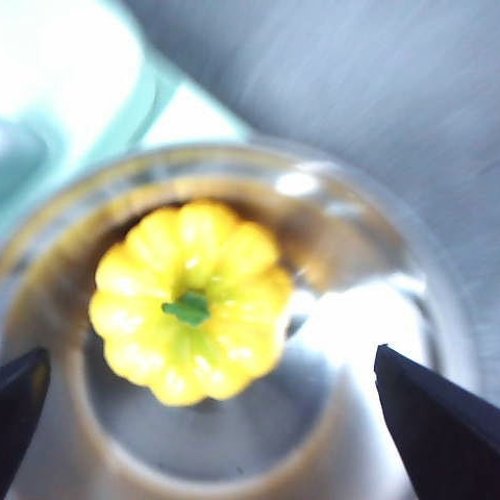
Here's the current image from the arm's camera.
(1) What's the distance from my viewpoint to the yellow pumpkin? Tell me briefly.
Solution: The z-distance from the camera to the yellow pumpkin is 167mm.
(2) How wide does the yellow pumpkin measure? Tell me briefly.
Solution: The yellow pumpkin has a width of 72mm.
